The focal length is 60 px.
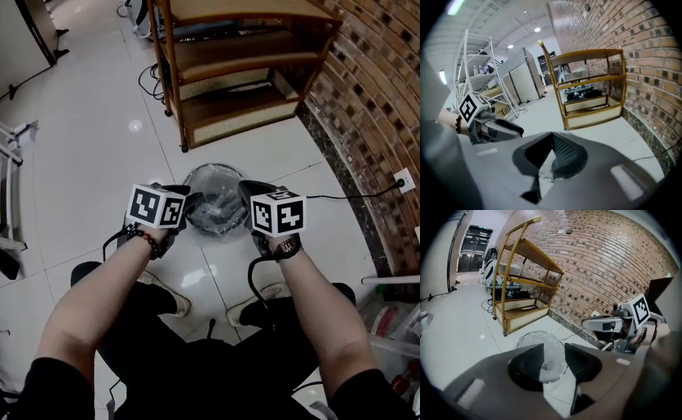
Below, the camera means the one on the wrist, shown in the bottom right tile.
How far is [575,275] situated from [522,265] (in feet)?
3.492

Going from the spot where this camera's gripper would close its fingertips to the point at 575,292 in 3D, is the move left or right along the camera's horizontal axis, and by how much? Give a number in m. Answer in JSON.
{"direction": "right", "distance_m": 0.281}

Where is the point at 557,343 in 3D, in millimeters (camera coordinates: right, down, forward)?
(22, 151, 307)

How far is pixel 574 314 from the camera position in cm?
83.8

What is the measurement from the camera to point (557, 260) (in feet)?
2.370

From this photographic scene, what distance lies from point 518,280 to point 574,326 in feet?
2.742

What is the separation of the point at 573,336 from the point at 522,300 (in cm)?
84.8

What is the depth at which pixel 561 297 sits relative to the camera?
858mm

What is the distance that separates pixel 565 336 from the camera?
2.467 feet

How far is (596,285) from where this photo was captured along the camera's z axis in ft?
1.997

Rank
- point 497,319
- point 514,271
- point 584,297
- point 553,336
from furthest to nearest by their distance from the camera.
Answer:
point 514,271 → point 584,297 → point 497,319 → point 553,336

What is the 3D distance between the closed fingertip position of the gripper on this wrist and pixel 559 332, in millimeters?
707

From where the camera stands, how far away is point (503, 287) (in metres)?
0.271

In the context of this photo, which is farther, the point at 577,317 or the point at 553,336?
the point at 577,317

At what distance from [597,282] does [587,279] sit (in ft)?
0.433

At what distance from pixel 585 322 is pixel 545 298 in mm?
891

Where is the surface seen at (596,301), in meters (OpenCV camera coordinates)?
(0.542, -0.163, 0.658)

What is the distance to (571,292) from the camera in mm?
780

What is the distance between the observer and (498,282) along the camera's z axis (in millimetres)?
787

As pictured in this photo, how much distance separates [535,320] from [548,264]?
65.6 cm

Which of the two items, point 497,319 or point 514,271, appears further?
point 514,271

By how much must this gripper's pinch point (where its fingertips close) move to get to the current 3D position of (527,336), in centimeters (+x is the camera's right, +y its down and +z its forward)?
(-12.3, 4.6, 15.2)

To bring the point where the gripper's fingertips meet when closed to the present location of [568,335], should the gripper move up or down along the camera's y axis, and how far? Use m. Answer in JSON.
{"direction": "down", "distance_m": 0.228}

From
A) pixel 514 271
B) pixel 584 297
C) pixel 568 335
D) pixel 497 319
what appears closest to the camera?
pixel 497 319

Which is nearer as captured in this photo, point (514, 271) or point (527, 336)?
point (527, 336)

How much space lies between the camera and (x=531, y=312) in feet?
1.944

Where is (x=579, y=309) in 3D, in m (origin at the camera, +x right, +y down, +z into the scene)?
(0.361, -0.063, 0.787)
